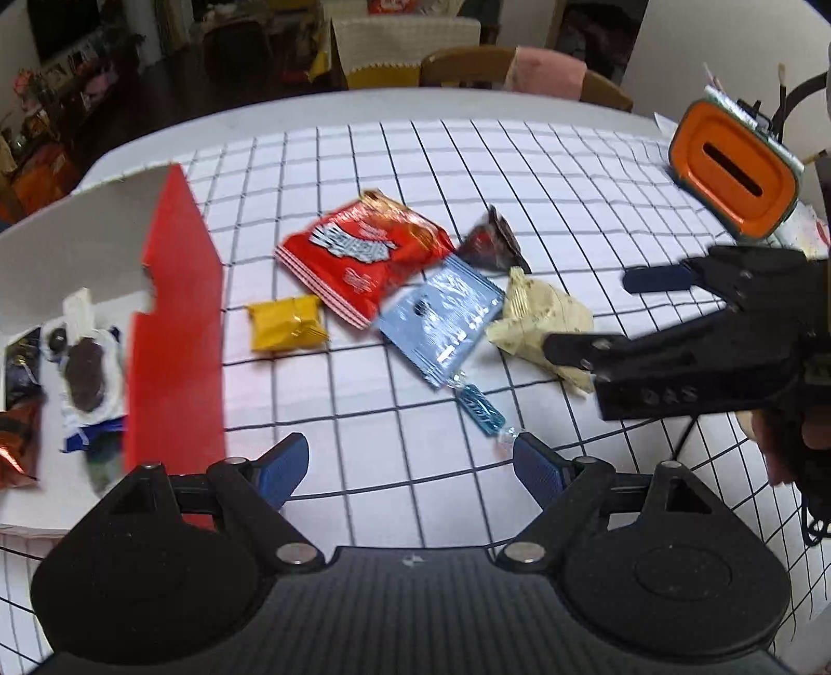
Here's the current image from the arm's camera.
If someone behind the camera can't find the small yellow packet at pixel (281, 324), should I say check to the left or right of the pale blue packet at pixel (437, 324)?
Options: right | left
left
A tally swapped the sizes of the two items. Which item, the red snack bag at pixel (356, 254) or the small yellow packet at pixel (281, 324), did it record as the small one?
Options: the red snack bag | the small yellow packet
the red snack bag
If the small yellow packet at pixel (281, 324) tows the pale blue packet at pixel (437, 324) behind it, which way is the pair heading in the image, left or right?
Options: right | left
left
Which one would leave less free room on a small plate if set down on it, the small yellow packet at pixel (281, 324) or the red snack bag at pixel (356, 254)?
Options: the red snack bag | the small yellow packet
the red snack bag
